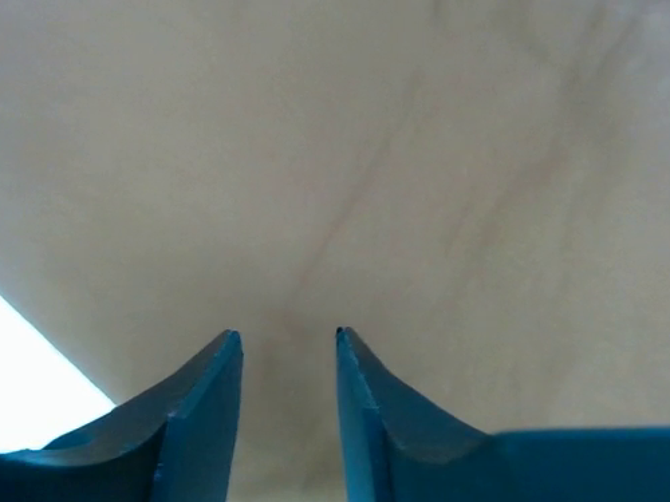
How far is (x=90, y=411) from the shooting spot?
25.3 cm

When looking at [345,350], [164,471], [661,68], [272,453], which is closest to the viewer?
[164,471]

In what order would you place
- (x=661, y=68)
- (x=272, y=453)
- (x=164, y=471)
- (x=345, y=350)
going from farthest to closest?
(x=272, y=453), (x=661, y=68), (x=345, y=350), (x=164, y=471)

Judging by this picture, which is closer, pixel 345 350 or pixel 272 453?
pixel 345 350

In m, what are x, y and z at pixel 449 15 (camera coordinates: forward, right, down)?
(0.201, 0.042, -0.087)

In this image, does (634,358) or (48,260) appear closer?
(634,358)

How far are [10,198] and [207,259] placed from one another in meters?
0.104

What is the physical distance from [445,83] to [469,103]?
12 millimetres

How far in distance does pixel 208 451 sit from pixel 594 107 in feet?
0.605

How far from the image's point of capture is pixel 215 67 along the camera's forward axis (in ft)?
0.680

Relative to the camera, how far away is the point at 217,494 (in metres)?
0.106

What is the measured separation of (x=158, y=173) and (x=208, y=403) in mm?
149

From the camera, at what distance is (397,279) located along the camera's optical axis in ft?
0.694

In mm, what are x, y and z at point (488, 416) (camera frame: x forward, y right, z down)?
(217, 63, 68)

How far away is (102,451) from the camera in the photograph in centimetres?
6.5

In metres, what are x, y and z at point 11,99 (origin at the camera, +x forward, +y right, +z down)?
(0.233, -0.147, -0.069)

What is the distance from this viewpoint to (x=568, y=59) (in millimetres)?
202

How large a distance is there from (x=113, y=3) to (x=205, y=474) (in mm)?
200

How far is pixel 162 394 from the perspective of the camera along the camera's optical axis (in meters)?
0.095

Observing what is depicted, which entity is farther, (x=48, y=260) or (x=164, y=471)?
(x=48, y=260)

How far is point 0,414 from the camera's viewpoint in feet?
0.874

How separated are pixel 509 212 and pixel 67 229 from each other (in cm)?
19.3

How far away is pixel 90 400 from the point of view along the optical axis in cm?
25.3
